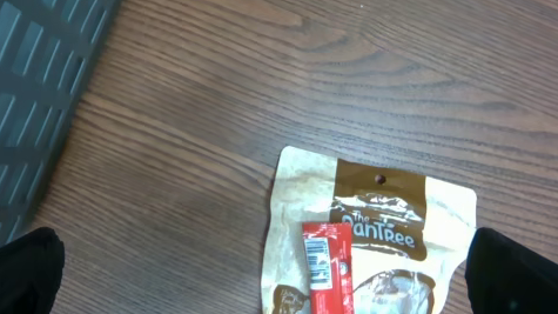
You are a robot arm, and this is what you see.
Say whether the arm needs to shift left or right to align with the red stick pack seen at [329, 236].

Right.

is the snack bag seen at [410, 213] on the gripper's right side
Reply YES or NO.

YES.

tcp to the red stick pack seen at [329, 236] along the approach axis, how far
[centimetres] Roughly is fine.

About 13 centimetres.

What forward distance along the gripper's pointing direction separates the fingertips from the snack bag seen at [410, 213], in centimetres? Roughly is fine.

About 15 centimetres.

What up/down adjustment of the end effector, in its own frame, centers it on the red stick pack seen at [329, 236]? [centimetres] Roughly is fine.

Down by 12 centimetres.

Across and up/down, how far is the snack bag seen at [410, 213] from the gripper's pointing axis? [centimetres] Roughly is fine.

Right by 11 centimetres and down by 11 centimetres.

